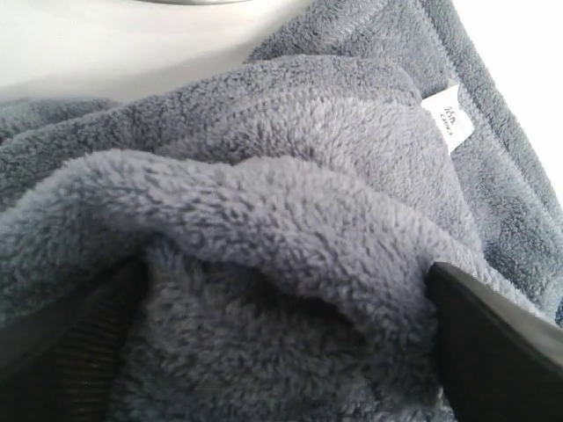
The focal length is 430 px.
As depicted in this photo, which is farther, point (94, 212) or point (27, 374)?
point (94, 212)

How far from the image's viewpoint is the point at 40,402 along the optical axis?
71mm

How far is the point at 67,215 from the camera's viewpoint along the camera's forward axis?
0.090m

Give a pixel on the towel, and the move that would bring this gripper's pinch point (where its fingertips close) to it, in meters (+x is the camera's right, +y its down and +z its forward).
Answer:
(290, 201), offset (0.001, -0.032, -0.024)

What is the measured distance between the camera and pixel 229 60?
0.625 feet

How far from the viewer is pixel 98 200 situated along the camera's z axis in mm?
89

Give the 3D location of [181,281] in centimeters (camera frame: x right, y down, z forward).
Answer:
(-2.1, 1.9, 9.5)

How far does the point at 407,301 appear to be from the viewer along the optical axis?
0.327 feet

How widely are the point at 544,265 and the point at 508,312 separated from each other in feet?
0.494

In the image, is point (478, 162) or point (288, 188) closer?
point (288, 188)

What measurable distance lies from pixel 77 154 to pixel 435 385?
0.124 meters

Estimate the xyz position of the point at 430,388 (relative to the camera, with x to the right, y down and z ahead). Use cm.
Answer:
(3.4, 4.5, 10.0)

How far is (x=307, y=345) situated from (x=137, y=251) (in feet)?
0.142

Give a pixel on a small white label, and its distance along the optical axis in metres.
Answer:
(449, 119), 0.212 metres

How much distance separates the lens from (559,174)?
9.63 inches

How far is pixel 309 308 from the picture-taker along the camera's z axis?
3.81 inches

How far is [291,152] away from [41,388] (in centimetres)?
8.8

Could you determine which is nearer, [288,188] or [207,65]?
[288,188]

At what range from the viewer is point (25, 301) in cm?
9.1
